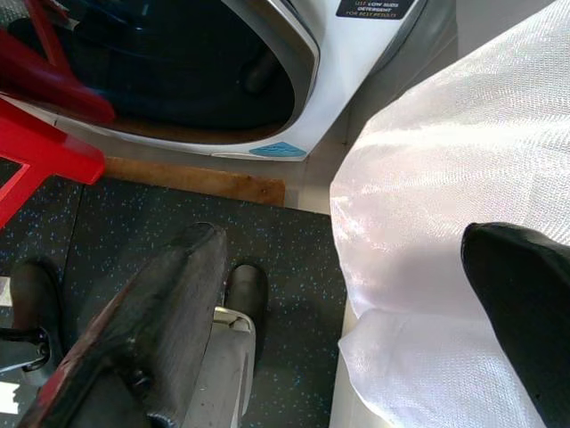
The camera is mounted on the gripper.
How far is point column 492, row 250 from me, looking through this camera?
Point column 492, row 250 sits about 8.8 cm away.
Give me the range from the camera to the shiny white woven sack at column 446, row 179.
It's 17.4 cm away.
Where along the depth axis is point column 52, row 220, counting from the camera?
Roughly 60.7 cm.
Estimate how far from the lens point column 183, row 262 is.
7.1 cm from the camera.
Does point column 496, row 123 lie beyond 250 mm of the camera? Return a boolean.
false
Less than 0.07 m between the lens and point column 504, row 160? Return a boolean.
false
